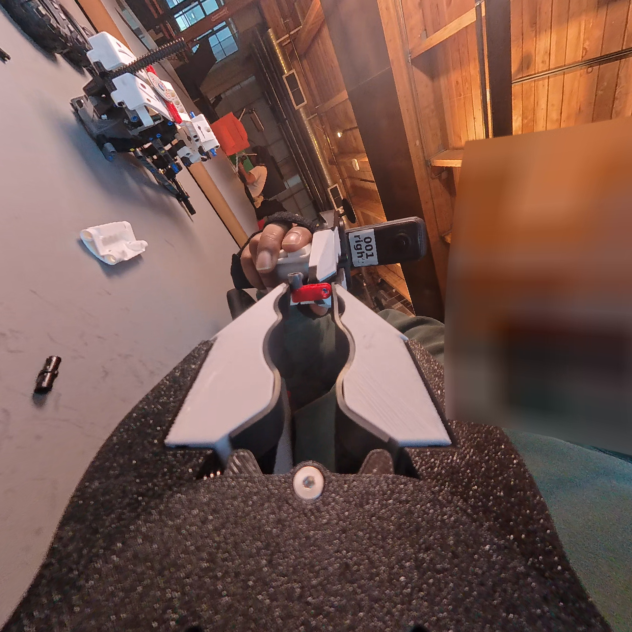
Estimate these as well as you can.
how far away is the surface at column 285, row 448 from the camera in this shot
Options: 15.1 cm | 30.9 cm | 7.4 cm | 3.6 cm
30.9 cm
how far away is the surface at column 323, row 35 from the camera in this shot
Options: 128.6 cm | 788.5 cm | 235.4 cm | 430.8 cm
430.8 cm
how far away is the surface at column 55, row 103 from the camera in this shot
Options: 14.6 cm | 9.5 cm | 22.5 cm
22.5 cm
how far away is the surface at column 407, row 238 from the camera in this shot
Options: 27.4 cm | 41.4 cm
27.4 cm
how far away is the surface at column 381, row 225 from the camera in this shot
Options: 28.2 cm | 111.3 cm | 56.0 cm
28.2 cm
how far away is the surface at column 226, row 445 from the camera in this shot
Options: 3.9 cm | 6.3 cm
6.3 cm
